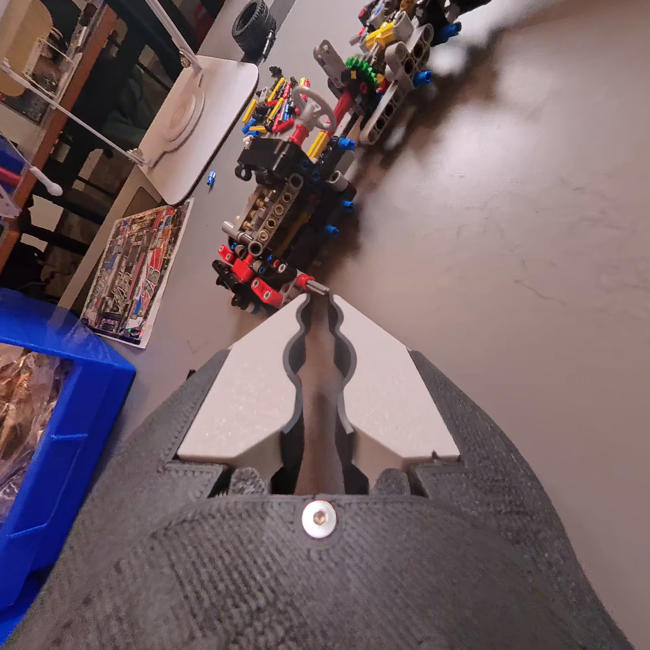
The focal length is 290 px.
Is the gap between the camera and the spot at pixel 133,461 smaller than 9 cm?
Yes.
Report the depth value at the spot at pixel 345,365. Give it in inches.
4.2 in.
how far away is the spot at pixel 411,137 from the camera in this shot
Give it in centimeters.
The camera is 16.8 cm from the spot at pixel 411,137.
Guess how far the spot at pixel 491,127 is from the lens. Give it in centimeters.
14.4 cm.
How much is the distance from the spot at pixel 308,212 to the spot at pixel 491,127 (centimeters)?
Close to 10.0 cm.
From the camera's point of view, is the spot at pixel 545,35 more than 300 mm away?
No.
